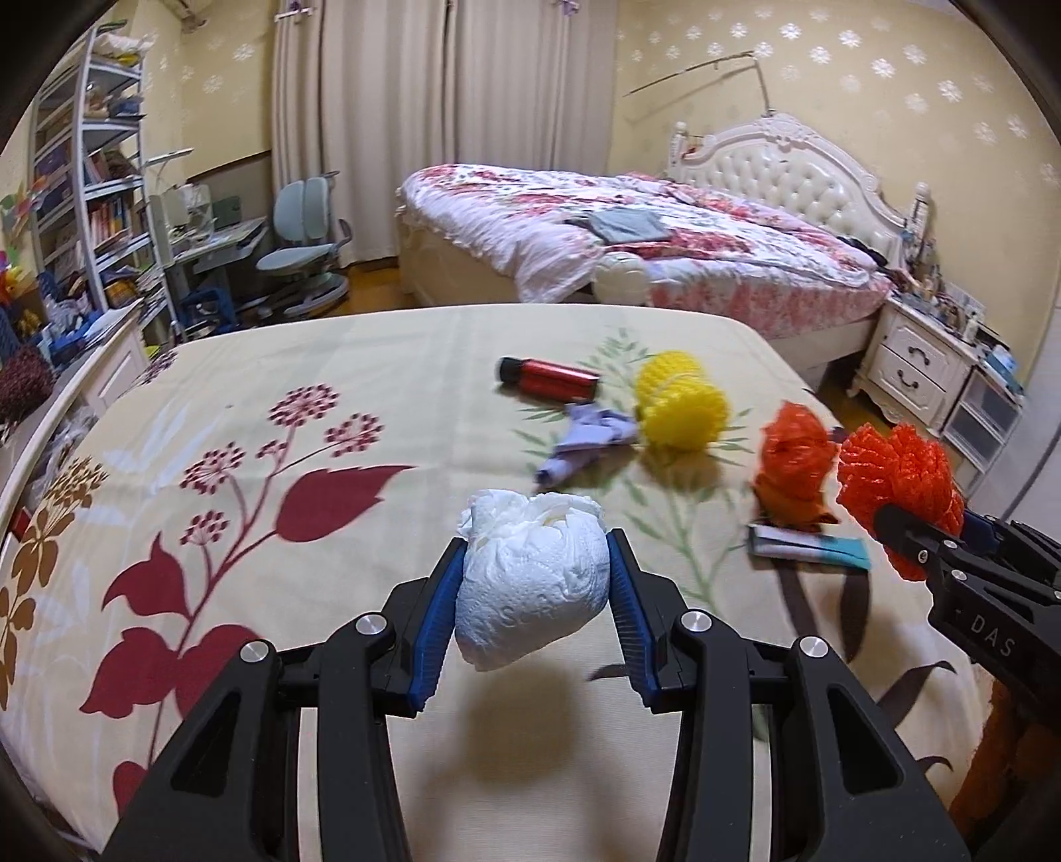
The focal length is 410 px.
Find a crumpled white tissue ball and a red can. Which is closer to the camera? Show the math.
Crumpled white tissue ball: at (534, 584), depth ≈ 9.4 cm
Red can: at (549, 380), depth ≈ 26.9 cm
Comparison: 9.4 < 26.9
Closer to the camera: crumpled white tissue ball
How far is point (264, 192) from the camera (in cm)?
180.6
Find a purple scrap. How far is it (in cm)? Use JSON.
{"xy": [587, 445], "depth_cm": 21.6}
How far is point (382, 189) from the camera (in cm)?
216.8
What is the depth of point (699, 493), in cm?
21.8
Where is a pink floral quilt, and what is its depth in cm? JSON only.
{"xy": [707, 242], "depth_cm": 78.3}
